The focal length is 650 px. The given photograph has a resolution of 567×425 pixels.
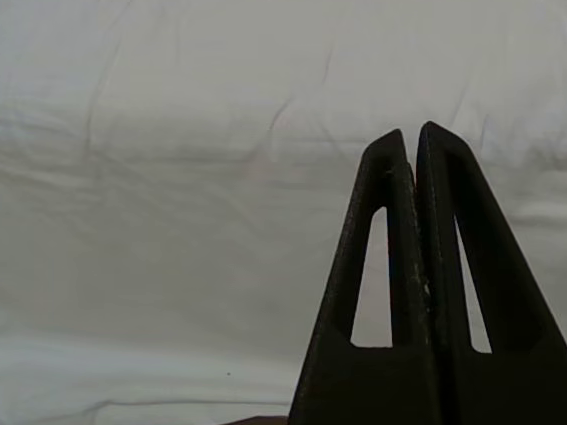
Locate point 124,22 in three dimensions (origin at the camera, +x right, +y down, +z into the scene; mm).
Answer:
(-99, -119, 414)

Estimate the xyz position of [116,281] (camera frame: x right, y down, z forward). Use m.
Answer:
(-0.114, 0.047, 0.468)

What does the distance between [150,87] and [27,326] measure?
0.236 metres

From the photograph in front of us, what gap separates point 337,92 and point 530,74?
115 millimetres

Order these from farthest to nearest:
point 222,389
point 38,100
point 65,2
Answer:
point 222,389
point 65,2
point 38,100

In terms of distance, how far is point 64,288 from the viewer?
0.482 metres

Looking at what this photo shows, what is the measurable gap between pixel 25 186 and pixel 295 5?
8.04 inches

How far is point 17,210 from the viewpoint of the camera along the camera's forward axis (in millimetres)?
439

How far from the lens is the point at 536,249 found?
395mm

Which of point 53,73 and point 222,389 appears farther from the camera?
point 222,389

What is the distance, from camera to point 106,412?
1.631 ft

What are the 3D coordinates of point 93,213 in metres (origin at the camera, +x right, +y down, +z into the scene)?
(-0.119, 0.000, 0.428)

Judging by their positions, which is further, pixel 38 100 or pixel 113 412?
pixel 113 412

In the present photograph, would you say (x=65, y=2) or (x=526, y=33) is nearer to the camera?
(x=526, y=33)

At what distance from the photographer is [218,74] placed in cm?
38.6

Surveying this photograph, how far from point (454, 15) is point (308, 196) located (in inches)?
5.90

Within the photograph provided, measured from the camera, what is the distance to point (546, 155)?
36.5 centimetres

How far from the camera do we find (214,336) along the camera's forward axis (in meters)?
0.488

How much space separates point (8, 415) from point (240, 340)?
0.577ft

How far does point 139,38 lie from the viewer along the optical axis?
1.329ft

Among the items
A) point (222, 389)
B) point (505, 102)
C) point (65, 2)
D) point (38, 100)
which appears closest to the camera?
point (505, 102)

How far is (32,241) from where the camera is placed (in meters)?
0.456

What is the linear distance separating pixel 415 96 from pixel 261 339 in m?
0.214
